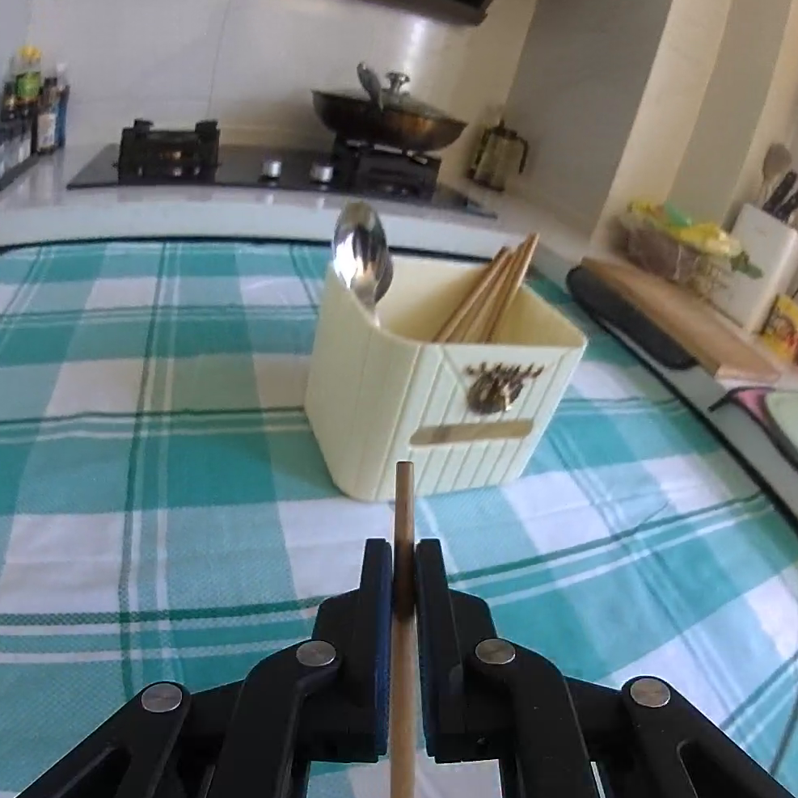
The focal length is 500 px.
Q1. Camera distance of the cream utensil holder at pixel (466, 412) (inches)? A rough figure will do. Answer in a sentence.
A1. In camera coordinates, the cream utensil holder at pixel (466, 412) has a depth of 12 inches.

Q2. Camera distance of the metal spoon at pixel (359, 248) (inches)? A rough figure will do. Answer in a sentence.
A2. In camera coordinates, the metal spoon at pixel (359, 248) has a depth of 12 inches.

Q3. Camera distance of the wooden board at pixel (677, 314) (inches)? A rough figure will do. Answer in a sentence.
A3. In camera coordinates, the wooden board at pixel (677, 314) has a depth of 25 inches.

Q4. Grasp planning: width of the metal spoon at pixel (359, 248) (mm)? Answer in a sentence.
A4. Measured across, the metal spoon at pixel (359, 248) comes to 38 millimetres.

